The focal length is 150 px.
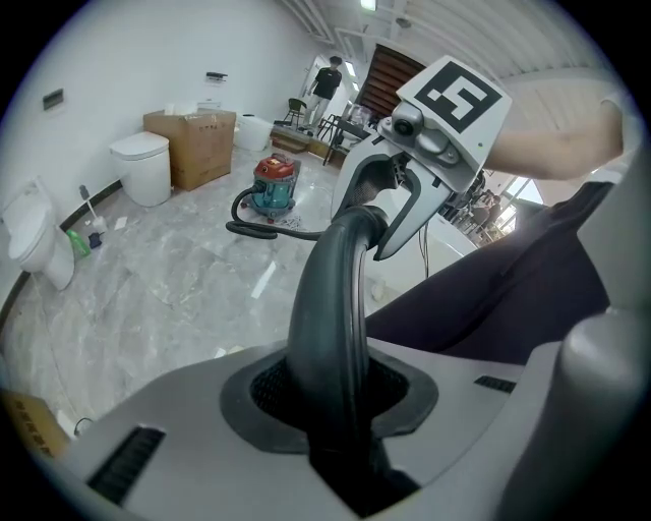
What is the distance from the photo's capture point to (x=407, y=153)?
119 mm

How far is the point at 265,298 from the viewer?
0.813 metres

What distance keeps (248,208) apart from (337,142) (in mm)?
2862

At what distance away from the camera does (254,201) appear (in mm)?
1130

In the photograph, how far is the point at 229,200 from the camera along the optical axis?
1161 mm

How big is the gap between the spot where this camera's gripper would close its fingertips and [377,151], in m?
0.175

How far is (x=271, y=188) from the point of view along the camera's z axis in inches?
40.21

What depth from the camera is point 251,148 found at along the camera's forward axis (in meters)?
1.990

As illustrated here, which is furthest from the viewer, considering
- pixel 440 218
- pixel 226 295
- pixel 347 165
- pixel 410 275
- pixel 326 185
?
pixel 326 185

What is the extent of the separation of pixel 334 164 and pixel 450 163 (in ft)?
11.156

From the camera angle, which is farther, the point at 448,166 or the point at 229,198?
the point at 229,198

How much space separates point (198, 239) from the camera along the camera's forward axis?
0.847 metres

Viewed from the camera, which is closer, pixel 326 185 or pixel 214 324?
pixel 214 324

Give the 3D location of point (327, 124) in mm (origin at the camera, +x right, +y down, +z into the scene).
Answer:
(57, -3613, 3211)

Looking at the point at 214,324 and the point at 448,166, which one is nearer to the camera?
the point at 448,166

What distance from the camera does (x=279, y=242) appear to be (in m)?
1.092

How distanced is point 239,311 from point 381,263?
3.192ft

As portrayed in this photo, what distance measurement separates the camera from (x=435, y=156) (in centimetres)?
10.2

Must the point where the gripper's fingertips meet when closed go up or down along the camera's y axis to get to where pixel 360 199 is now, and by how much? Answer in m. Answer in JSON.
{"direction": "up", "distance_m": 0.131}

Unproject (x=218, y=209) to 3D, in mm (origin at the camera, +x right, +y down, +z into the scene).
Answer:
(-858, -436, 1059)

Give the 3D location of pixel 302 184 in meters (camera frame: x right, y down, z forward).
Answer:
(-0.278, -0.984, 1.794)

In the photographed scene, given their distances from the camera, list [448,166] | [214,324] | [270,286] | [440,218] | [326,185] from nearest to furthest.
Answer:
[448,166] → [214,324] → [270,286] → [440,218] → [326,185]

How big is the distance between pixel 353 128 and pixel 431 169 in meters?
2.945

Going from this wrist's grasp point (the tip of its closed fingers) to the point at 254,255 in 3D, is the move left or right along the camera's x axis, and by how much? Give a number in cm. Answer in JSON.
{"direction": "left", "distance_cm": 46.1}

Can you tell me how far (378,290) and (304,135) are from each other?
138.51 inches

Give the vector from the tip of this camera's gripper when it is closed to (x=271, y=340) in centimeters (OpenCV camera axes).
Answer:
(-27.3, 32.8, 58.2)

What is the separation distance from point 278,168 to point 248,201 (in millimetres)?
403
